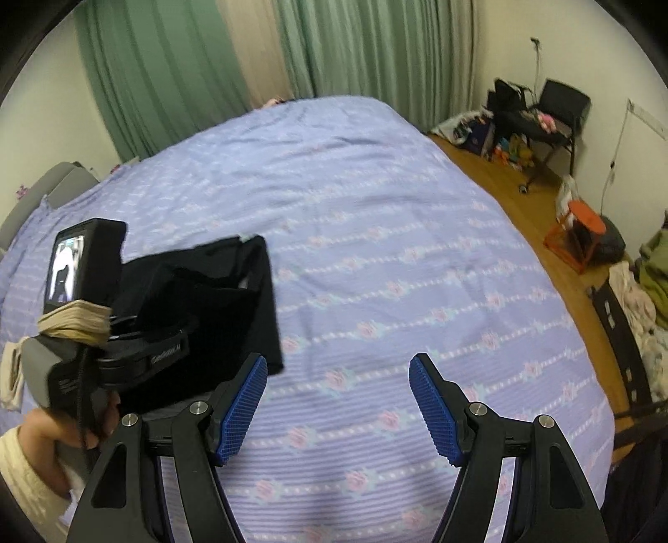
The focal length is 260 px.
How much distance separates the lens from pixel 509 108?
120.4cm

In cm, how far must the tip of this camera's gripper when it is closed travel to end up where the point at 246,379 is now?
5.2

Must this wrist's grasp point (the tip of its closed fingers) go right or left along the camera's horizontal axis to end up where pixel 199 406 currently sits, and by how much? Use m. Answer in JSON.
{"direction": "left", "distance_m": 0.048}

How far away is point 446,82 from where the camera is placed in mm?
1514

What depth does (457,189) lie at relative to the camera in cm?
43.8

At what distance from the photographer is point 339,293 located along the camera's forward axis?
1.000 feet

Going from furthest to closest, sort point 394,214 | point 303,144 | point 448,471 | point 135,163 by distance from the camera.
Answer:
1. point 135,163
2. point 303,144
3. point 394,214
4. point 448,471

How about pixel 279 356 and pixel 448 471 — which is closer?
pixel 448 471

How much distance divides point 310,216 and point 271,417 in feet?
0.976

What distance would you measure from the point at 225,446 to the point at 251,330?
227 mm

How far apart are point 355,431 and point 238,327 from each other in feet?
0.557

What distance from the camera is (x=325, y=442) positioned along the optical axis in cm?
20.3

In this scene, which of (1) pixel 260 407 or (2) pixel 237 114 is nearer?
(1) pixel 260 407

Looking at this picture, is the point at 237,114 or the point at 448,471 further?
the point at 237,114

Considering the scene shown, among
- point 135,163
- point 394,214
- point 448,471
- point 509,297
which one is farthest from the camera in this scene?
point 135,163

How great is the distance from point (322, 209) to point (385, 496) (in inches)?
15.51

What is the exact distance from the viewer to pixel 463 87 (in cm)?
151.8

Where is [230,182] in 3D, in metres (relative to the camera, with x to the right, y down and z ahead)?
(-0.237, -0.232, 0.506)

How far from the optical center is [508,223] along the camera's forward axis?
14.83 inches

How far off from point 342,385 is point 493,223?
357 mm

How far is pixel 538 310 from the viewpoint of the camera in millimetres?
266

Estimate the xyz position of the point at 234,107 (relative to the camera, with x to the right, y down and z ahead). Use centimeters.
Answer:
(-81.9, -142.4, 156.7)

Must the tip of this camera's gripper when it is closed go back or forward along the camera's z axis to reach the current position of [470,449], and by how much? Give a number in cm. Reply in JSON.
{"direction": "back", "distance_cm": 7.1}

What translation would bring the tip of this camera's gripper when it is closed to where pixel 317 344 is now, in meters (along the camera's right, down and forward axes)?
(-0.022, 0.024, 0.137)

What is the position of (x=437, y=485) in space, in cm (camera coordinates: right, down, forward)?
(8.8, 17.5, 16.5)

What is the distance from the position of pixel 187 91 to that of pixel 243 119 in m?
1.124

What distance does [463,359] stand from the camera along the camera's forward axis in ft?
0.789
